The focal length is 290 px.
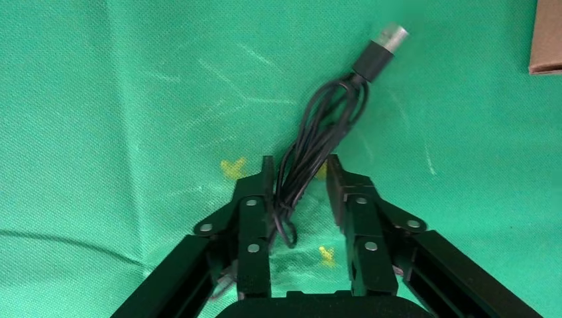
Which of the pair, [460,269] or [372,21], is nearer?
[460,269]

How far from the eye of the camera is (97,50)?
0.158m

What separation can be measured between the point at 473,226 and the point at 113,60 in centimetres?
27.1

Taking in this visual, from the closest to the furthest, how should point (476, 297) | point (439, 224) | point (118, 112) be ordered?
point (476, 297) → point (118, 112) → point (439, 224)

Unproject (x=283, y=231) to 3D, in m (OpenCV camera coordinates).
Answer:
(0.001, 0.046, 0.191)

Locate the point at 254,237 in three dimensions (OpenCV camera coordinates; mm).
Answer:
(-9, 23, 88)

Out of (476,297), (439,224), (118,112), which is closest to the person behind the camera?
(476,297)

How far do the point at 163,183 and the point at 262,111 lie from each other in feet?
0.251

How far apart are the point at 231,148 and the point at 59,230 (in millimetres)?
116

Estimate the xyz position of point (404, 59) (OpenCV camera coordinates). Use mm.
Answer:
(78, -66, 185)

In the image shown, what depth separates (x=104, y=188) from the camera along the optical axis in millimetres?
174

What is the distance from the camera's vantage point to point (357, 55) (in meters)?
0.180

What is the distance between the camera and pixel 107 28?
0.156m

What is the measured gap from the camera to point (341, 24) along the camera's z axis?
0.175 metres

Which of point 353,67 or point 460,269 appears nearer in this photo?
point 460,269

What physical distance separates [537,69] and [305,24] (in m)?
0.159

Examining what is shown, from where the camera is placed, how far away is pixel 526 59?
0.196 metres

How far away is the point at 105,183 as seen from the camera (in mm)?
174

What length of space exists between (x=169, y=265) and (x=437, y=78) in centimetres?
19.4

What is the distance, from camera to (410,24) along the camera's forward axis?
0.181 m

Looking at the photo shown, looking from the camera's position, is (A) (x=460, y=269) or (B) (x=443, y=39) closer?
(A) (x=460, y=269)

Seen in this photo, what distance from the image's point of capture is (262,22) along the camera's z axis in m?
0.168
